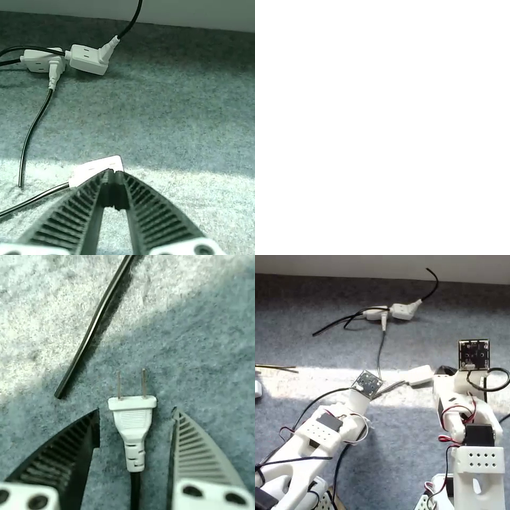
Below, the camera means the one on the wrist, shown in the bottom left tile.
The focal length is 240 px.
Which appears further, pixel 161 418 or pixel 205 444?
pixel 161 418

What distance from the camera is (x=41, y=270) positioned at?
0.126 meters

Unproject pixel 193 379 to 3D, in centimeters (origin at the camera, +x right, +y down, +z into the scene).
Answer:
(3.5, -0.2, 12.8)

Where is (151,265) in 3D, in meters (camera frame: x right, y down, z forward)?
(0.012, -0.061, 0.126)

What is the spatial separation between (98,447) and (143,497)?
39 mm

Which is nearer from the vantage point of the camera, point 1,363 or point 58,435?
point 58,435

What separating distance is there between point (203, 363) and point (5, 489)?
0.104m

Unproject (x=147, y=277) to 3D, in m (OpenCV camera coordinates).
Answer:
(0.010, -0.055, 0.126)

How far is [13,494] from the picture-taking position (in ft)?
0.227

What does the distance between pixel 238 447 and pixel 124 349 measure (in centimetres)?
7.9

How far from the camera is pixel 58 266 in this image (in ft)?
0.414

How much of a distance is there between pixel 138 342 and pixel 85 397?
4.1 centimetres

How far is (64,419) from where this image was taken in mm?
129

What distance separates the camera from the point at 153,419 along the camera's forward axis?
129 mm

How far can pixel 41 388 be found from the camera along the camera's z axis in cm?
12.9

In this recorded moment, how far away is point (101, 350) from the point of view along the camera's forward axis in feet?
0.419

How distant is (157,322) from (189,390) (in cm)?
4.0

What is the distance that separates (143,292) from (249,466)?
107mm

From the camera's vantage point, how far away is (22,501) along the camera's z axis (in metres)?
0.067

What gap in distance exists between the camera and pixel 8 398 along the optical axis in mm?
129

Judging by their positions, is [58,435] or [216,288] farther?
[216,288]
